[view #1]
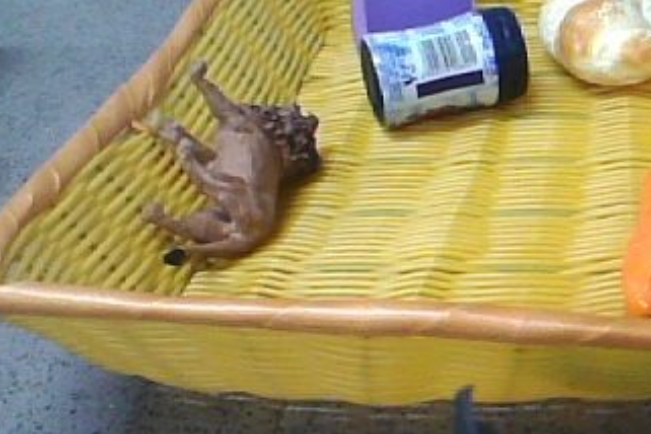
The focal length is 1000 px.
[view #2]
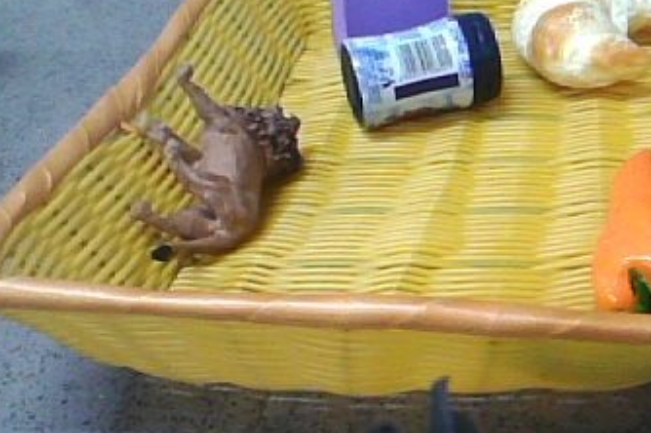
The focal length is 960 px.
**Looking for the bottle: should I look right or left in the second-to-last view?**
right

